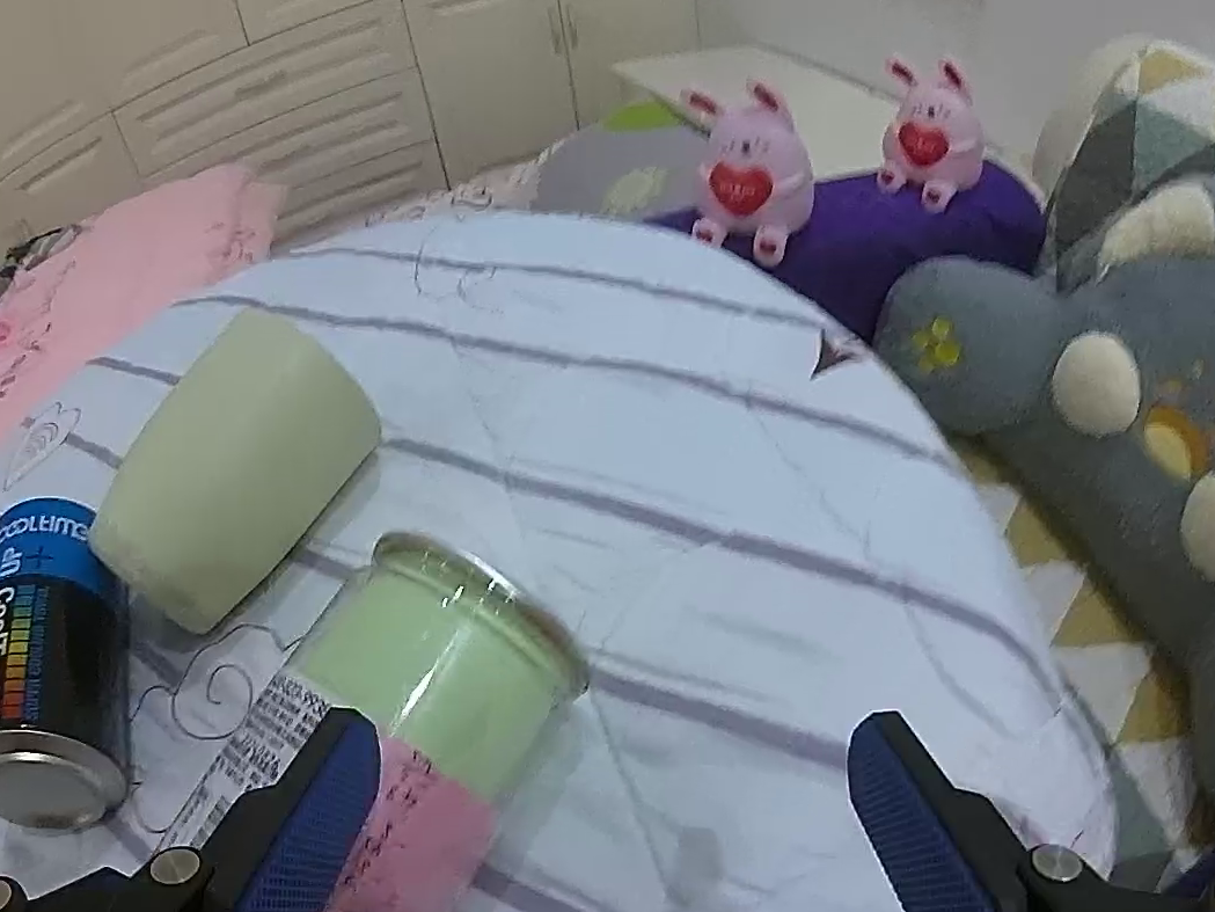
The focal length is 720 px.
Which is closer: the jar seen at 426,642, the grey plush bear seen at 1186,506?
The jar.

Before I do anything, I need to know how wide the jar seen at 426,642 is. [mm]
56 millimeters.

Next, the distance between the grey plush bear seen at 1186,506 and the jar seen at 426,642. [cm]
56.0 centimeters.

